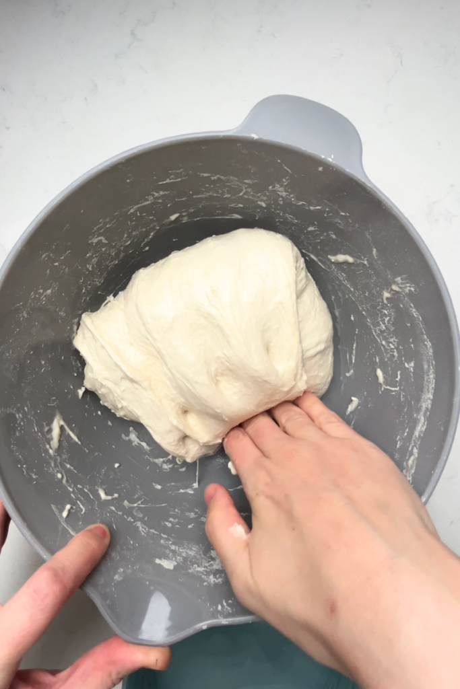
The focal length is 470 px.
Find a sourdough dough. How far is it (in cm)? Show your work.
Pixel: (210, 339)
Edges: (88, 389), (318, 291)
Apparent span = sqrt((318 - 88)^2 + (389 - 291)^2) = 250 px
Actual span ≈ 16.9 cm
Distance from the camera = focal length * actual span / apparent span = 470 * 16.9 / 250 = 31.8 cm
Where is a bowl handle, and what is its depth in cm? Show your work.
Pixel: (308, 130)
Edges: (252, 108), (362, 151)
Apparent span = sqrt((362 - 252)^2 + (151 - 108)^2) = 118 px
Actual span ≈ 6.6 cm
Distance from the camera = focal length * actual span / apparent span = 470 * 6.6 / 118 = 26.3 cm
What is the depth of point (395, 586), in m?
0.21
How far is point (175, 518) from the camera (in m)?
0.35
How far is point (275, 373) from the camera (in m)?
0.31
